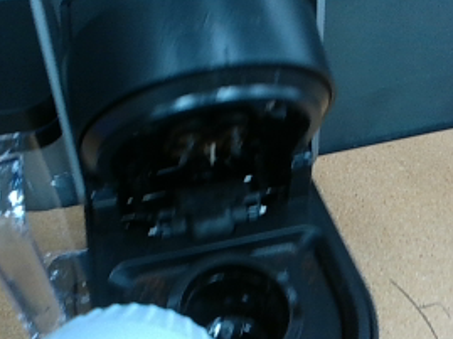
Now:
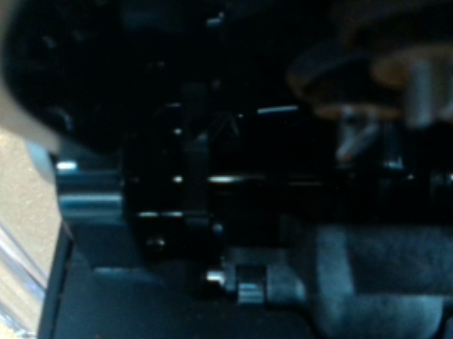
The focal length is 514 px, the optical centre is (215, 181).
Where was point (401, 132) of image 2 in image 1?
[210, 166]
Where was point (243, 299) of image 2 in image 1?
[164, 235]
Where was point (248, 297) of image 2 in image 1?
[165, 235]
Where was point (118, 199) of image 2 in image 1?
[115, 199]
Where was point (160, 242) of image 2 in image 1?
[127, 225]
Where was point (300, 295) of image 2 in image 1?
[183, 229]
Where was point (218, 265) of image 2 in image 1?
[152, 227]
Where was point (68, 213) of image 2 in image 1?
[96, 210]
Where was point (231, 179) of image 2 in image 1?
[151, 197]
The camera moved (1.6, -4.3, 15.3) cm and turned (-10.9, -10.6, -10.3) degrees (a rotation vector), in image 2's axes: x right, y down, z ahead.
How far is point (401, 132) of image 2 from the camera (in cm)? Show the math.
Match in image 1: (210, 166)
Lens distortion: small
With the camera's turn undone = (210, 166) rotated by (10.9, 10.6, 10.3) degrees = (319, 74)
Shift in x = 319 - 401 = -82 px
Pixels from centre = 319 - 215 = 104 px
Depth = (focal length * move right - pixels from centre * move ahead) / shift = (514 * 1.6 - 104 * 15.3) / (-82) = (822.4 - 1591.2) / (-82) = -768.8 / (-82) = 9.4 cm
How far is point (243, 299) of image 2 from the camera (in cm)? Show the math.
Match in image 1: (164, 235)
Lens distortion: small
With the camera's turn undone = (164, 235) rotated by (10.9, 10.6, 10.3) degrees = (259, 136)
Shift in y = 136 - 299 = -163 px
Pixels from centre = 136 - 181 = -45 px
Depth = (focal length * move down - pixels from centre * move ahead) / shift = (514 * (-4.3) - (-45) * 15.3) / (-163) = (-2210.2 - (-688.5)) / (-163) = -1521.7 / (-163) = 9.3 cm
